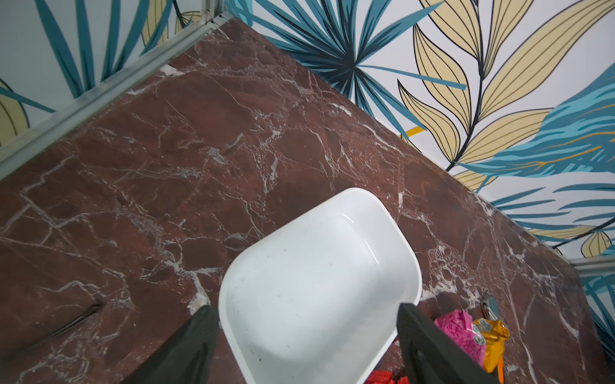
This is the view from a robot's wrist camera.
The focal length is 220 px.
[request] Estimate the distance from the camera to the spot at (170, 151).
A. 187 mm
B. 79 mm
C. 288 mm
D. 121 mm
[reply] C
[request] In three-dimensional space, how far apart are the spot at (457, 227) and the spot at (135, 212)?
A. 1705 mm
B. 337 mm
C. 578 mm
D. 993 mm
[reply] C
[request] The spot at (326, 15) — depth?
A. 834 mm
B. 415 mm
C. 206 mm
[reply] B
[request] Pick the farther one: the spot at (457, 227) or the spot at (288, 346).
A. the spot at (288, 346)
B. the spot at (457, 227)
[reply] B
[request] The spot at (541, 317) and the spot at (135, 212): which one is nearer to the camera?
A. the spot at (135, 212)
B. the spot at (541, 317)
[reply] A
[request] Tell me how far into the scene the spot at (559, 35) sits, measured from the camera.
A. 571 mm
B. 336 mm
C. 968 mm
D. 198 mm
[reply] B
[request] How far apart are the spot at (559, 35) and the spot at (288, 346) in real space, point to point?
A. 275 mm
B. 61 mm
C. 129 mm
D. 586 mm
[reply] D
